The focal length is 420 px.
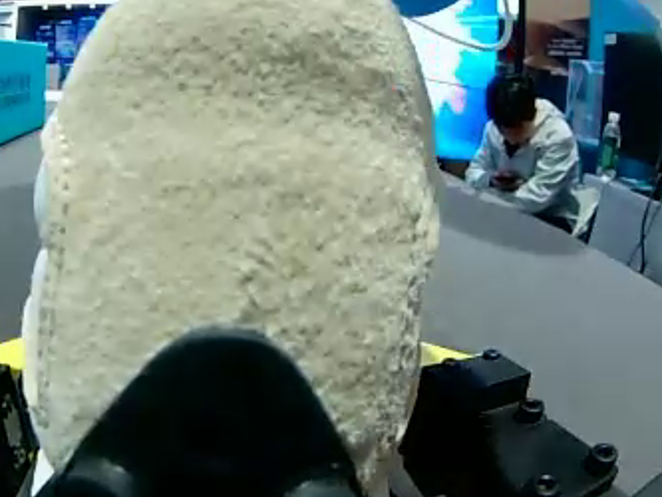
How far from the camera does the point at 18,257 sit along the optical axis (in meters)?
0.183

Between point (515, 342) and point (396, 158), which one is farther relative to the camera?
point (515, 342)

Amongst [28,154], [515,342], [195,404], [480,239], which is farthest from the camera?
[28,154]

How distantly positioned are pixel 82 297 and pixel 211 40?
0.041m

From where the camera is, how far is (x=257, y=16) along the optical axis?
54 millimetres

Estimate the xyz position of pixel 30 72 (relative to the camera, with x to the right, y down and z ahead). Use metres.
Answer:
(-0.420, -0.245, 0.447)

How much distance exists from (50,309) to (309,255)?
0.038 metres

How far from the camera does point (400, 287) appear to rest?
65 mm

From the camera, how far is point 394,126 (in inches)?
2.54

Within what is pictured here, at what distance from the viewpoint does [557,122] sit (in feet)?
4.709

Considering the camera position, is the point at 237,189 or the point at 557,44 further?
the point at 557,44

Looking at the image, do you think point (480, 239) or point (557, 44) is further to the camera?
point (557, 44)

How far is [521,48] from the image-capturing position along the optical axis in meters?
3.846

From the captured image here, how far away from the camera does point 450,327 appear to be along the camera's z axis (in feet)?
0.654

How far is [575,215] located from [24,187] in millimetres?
1828

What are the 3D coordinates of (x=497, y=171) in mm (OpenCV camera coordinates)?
(695, -284, 1614)

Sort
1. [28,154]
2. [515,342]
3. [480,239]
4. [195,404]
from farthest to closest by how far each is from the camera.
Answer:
[28,154], [480,239], [515,342], [195,404]

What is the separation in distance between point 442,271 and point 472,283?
2.2cm

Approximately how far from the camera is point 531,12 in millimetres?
3690

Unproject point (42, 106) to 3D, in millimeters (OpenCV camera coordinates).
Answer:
(-449, -217, 521)

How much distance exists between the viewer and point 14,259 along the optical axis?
180 millimetres

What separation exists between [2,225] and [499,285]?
321mm

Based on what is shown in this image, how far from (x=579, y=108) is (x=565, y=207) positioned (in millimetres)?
1025
